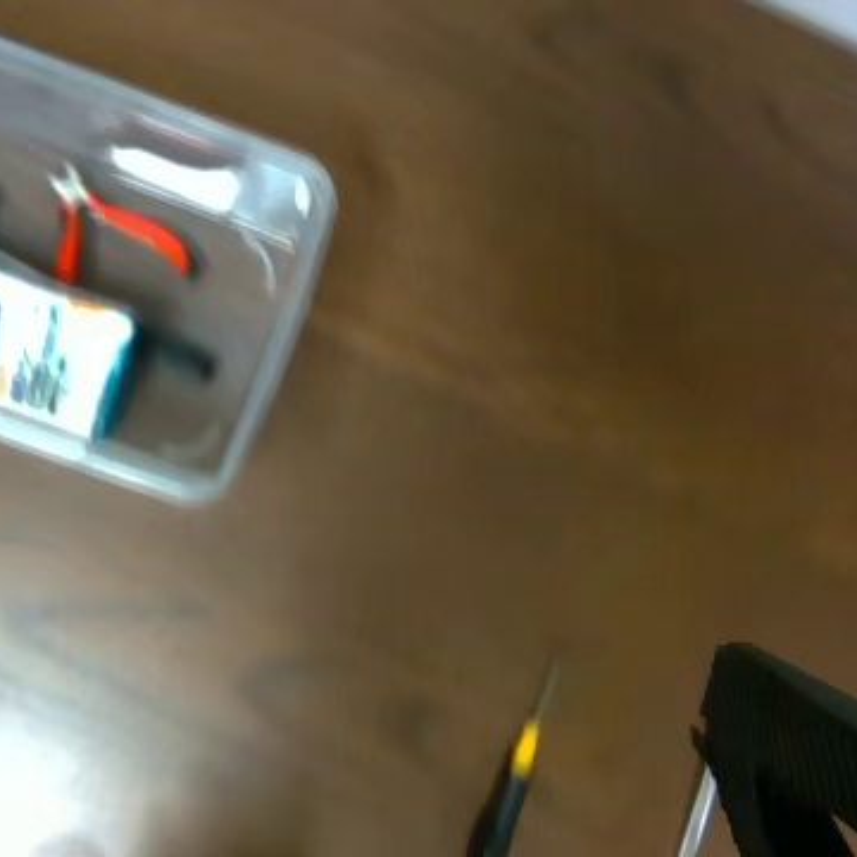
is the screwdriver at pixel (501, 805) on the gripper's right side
Yes
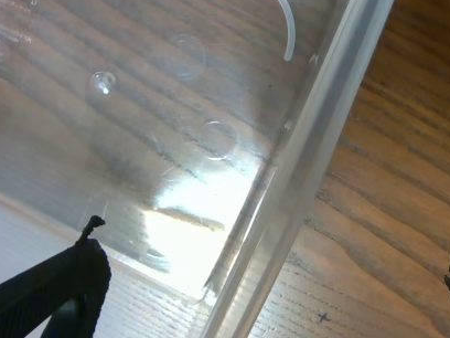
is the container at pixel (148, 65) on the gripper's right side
No
